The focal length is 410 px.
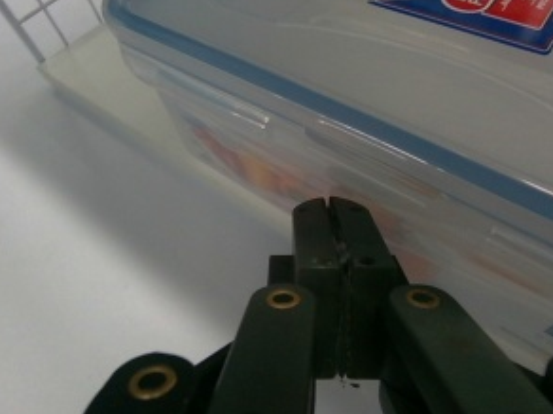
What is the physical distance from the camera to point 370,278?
7.5 cm

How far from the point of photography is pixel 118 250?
0.172 metres

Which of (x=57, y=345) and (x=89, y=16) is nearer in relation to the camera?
(x=57, y=345)

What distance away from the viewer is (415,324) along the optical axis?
0.062 metres

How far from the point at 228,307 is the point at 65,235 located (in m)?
0.080

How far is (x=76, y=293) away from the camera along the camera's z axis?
164mm

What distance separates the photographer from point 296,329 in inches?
2.43

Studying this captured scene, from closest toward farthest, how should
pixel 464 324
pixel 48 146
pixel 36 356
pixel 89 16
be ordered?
pixel 464 324 < pixel 36 356 < pixel 48 146 < pixel 89 16

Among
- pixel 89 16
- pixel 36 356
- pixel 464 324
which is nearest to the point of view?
pixel 464 324

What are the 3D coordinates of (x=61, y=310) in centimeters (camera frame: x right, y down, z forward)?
(-8.2, 4.0, 16.1)

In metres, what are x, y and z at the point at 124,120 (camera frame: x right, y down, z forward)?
(-0.072, -0.041, 0.197)

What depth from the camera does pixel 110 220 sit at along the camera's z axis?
0.181m

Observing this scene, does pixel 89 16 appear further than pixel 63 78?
Yes

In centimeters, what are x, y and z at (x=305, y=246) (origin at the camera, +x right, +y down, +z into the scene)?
(0.6, 0.8, 8.4)

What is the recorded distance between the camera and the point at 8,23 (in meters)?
0.262

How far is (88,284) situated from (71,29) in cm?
17.7

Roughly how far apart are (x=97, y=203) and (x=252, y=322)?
0.145m

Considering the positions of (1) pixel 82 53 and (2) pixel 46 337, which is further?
(1) pixel 82 53

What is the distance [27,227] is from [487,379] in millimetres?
190

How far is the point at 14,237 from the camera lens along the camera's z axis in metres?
0.181

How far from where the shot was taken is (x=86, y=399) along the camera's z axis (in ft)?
0.468

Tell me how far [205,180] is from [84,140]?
0.229 ft
